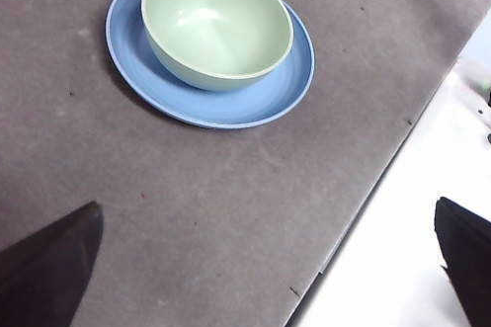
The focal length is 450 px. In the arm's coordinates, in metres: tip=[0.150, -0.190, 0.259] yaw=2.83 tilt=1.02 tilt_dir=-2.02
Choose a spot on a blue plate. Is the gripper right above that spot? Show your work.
Blue plate: pixel (257, 104)
Where the gripper would land: below the picture
Offset right in the picture: about 0.036 m
Offset up in the picture: about 0.208 m
Picture right, in the arm's axes = (cos(yaw), sin(yaw)) = (cos(2.83), sin(2.83)) = (-0.952, 0.307)
Picture up, in the arm's axes = (-sin(yaw), cos(yaw)) = (-0.307, -0.952)
Move = offset right * picture right + offset up * picture up = 0.036 * (-0.952, 0.307) + 0.208 * (-0.307, -0.952) = (-0.098, -0.187) m
Goal = tip + move = (0.150, -0.190) + (-0.098, -0.187) = (0.052, -0.377) m
Distance to move = sqrt((-0.098)^2 + (-0.187)^2) = 0.211 m
Lined up (within 0.02 m)? 0.211 >= 0.02, so no
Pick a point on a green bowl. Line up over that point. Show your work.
Green bowl: pixel (219, 30)
Where the gripper would land: below the picture
Offset right in the picture: about -0.007 m
Offset up in the picture: about 0.291 m
Picture right, in the arm's axes = (cos(yaw), sin(yaw)) = (cos(2.83), sin(2.83)) = (-0.952, 0.307)
Picture up, in the arm's axes = (-sin(yaw), cos(yaw)) = (-0.307, -0.952)
Move = offset right * picture right + offset up * picture up = -0.007 * (-0.952, 0.307) + 0.291 * (-0.307, -0.952) = (-0.083, -0.279) m
Goal = tip + move = (0.150, -0.190) + (-0.083, -0.279) = (0.067, -0.469) m
Distance to move = sqrt((-0.083)^2 + (-0.279)^2) = 0.291 m
Already lined up (within 0.02 m)? 0.291 >= 0.02, so no
